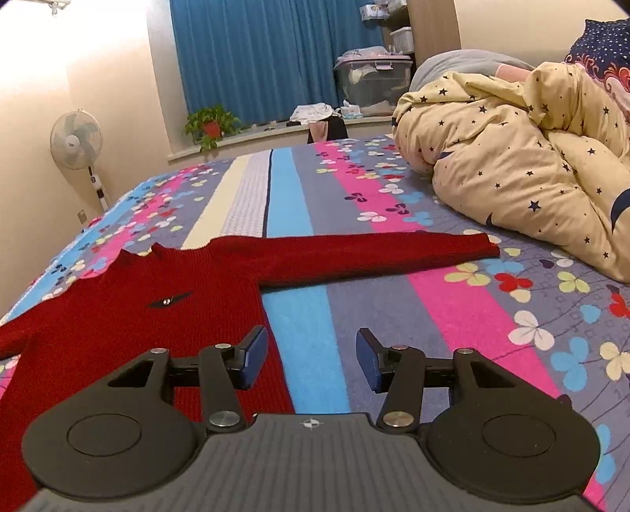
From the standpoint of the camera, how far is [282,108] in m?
2.332

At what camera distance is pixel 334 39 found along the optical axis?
80.72 inches

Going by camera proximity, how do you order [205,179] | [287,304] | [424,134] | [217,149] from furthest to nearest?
[217,149]
[205,179]
[424,134]
[287,304]

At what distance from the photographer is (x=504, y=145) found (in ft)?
1.499

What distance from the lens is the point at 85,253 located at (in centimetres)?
71.4

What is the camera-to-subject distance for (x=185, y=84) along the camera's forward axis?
2116 millimetres

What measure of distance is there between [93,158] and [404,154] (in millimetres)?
2010

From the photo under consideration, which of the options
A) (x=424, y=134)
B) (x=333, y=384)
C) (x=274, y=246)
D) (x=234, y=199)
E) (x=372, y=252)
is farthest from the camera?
(x=234, y=199)

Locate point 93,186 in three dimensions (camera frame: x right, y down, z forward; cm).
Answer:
(-166.9, -58.4, 173.7)

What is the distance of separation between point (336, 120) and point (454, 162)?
1538 millimetres

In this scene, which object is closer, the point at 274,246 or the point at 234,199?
the point at 274,246

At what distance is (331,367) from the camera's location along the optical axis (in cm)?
30.9

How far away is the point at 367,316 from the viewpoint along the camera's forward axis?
37.3 cm

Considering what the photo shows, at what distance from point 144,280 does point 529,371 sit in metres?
0.619

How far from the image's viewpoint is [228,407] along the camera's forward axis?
60 mm

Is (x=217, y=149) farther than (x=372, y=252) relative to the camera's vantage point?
Yes

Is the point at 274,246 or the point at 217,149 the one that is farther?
the point at 217,149

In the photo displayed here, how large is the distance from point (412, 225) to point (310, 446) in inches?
23.44

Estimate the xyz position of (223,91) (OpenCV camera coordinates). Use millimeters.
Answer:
(-780, -1515, 2208)

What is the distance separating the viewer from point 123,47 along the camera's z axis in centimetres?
136.3

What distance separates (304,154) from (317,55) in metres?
1.525

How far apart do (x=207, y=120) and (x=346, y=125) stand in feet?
3.394

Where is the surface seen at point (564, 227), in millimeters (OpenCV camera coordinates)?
(454, -65, 382)
